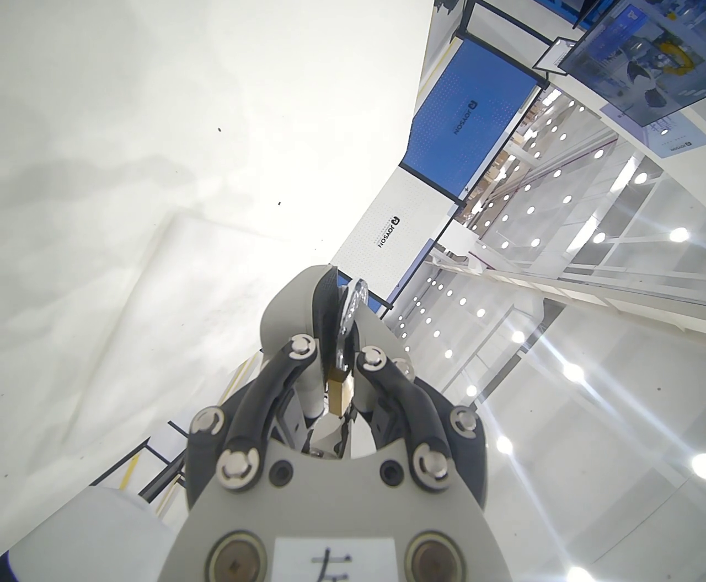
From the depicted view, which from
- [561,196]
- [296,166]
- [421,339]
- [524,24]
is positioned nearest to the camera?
[296,166]

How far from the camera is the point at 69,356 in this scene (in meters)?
0.14

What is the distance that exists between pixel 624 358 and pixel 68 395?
6440mm

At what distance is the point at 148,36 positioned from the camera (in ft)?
0.26

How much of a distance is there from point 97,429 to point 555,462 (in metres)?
7.05

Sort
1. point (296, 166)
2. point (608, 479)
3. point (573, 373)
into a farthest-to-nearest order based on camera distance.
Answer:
1. point (573, 373)
2. point (608, 479)
3. point (296, 166)

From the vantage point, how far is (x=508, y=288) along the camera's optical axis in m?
6.98

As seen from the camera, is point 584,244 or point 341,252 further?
point 584,244

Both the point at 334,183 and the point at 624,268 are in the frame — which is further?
the point at 624,268

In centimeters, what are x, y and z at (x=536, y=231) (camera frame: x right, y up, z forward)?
(475.6, 147.8, 631.1)

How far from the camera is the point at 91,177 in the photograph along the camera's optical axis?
9.4 centimetres

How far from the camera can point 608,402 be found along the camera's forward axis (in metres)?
4.23

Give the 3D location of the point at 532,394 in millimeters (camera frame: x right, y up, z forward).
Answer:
(4233, -2314, 5717)

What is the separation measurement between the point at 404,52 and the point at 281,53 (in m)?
0.19

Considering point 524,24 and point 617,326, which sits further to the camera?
point 617,326

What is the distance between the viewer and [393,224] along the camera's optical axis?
10.632 ft

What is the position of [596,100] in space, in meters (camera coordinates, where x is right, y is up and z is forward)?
(2.300, 1.740, 2.148)

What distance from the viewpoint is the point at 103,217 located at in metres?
0.11

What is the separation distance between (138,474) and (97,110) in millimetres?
3736

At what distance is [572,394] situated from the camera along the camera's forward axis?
4898 mm

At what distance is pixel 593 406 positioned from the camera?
14.641 ft

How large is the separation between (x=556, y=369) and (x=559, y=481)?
2.14m

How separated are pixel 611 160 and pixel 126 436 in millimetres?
7401
